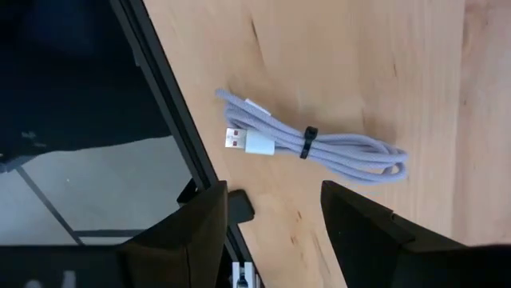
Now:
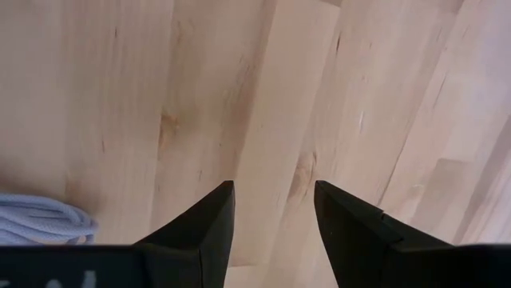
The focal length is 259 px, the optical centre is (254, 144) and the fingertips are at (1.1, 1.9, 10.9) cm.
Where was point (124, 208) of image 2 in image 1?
[423, 134]
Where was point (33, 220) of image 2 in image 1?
[354, 153]
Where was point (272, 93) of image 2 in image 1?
out of view
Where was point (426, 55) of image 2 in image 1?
out of view
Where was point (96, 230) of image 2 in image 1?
[405, 158]
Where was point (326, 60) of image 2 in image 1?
out of view
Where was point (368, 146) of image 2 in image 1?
out of view
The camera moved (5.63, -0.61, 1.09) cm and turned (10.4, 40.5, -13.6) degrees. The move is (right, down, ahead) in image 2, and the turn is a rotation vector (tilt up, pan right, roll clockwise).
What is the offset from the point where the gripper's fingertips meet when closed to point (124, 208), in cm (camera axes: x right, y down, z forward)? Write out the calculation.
Match in image 1: (423, 134)
Lens distortion: small
Corrected for the turn = (423, 134) rotated by (-10.4, -40.5, 13.6) degrees = (215, 195)
Parallax in x = 215 - 124 = 91 px
Pixels from centre = 215 - 254 = -39 px
Depth = (focal length * move right - pixels from centre * move ahead) / parallax = (259 * 5.63 - (-39) * 1.09) / 91 = (1458.17 - (-42.51)) / 91 = 1500.68 / 91 = 16.5 cm
Right of the camera = (x - centre x) * depth / focal length = (124 - 254) * 16.5 / 259 = -8.3 cm
Down from the camera = (y - centre y) * depth / focal length = (208 - 144) * 16.5 / 259 = 4.1 cm
From the fingertips = (right, down, depth) - fingertips = (-8.3, 4.1, 16.5) - (1.1, 1.9, 10.9) = (-9.4, 2.2, 5.6) cm
Between the fingers? no
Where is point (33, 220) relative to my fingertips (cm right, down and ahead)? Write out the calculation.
Match in image 1: (354, 153)
Lens distortion: small
Corrected for the turn = (354, 153) rotated by (-10.4, -40.5, 13.6) degrees = (153, 203)
Parallax in x = 153 - 33 = 120 px
Pixels from centre = 153 - 254 = -101 px
Depth = (focal length * move right - pixels from centre * move ahead) / parallax = (259 * 5.63 - (-101) * 1.09) / 120 = (1458.17 - (-110.09)) / 120 = 1568.26 / 120 = 13.1 cm
Right of the camera = (x - centre x) * depth / focal length = (33 - 254) * 13.1 / 259 = -11.2 cm
Down from the camera = (y - centre y) * depth / focal length = (220 - 144) * 13.1 / 259 = 3.8 cm
From the fingertips = (right, down, depth) - fingertips = (-11.2, 3.8, 13.1) - (1.1, 1.9, 10.9) = (-12.3, 1.9, 2.2) cm
Between the fingers? no
